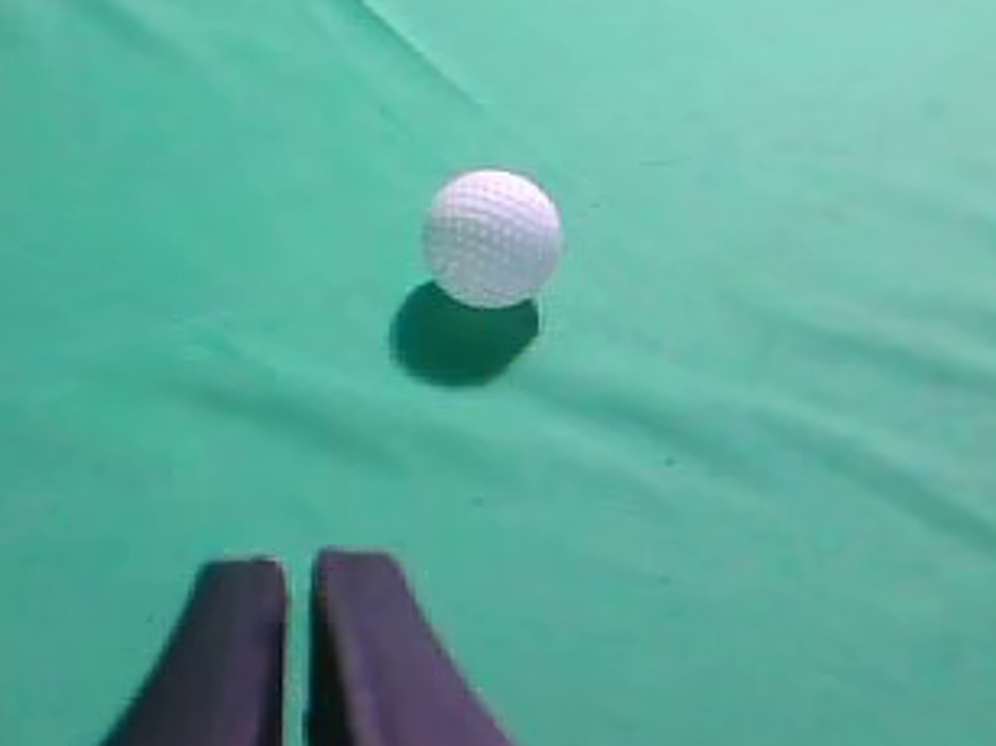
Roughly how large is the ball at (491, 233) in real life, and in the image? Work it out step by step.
True size: about 3.9 cm
Opposite edges: (491, 170), (491, 306)
Apparent size = 306 - 170 = 136 px
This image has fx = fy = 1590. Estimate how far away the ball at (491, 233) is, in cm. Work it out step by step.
Distance = focal length * true size / apparent size = 1590 * 3.9 / 136 = 45.6 cm
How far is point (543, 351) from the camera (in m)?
0.456
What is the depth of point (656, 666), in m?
0.365
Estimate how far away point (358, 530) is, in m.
0.401
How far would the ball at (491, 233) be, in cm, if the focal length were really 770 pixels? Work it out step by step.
Distance = focal length * true size / apparent size = 770 * 3.9 / 136 = 22.1 cm
